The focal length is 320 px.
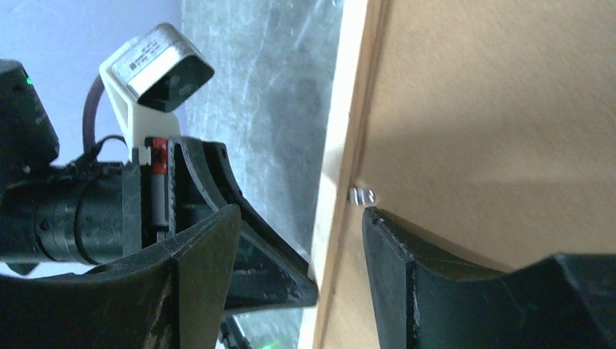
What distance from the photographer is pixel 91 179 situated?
0.187 metres

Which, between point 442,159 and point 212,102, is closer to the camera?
point 442,159

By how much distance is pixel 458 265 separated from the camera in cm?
7.6

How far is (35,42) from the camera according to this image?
14.72 inches

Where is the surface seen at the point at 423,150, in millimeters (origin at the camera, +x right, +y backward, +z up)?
(42, -121, 9)

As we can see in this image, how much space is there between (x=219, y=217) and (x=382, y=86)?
85 mm

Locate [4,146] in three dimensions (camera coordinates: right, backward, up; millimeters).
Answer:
(-157, -158, 13)

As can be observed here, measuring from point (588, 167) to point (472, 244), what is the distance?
0.043m

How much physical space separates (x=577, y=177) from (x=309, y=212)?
0.161 m

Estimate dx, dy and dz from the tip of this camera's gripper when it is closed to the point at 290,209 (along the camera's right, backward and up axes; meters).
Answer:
(-0.012, -0.097, -0.010)

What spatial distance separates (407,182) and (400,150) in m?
0.013

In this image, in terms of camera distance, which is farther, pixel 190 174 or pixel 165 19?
pixel 165 19

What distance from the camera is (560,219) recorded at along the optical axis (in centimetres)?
8.7

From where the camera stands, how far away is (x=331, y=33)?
0.173m

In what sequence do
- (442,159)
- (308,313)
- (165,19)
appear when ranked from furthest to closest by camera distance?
(165,19) → (308,313) → (442,159)

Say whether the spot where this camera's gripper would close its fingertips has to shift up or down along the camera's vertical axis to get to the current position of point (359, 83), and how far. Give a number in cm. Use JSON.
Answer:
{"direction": "up", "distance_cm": 5.7}

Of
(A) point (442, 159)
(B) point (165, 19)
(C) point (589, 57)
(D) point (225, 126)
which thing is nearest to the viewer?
(C) point (589, 57)

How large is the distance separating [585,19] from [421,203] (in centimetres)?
7.4

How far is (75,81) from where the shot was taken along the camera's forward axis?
41.1 cm

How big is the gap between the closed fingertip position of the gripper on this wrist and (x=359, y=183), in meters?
0.031

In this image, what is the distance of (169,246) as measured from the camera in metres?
0.093

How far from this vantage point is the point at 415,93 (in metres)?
0.120

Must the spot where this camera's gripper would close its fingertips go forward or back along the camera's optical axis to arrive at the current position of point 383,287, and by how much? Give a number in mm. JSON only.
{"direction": "back", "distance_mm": 45}

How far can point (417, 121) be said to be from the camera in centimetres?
12.1

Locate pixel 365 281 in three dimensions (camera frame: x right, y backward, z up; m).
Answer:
(0.027, -0.166, -0.057)

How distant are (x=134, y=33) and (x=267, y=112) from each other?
11.94 inches

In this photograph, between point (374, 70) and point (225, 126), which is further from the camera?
point (225, 126)
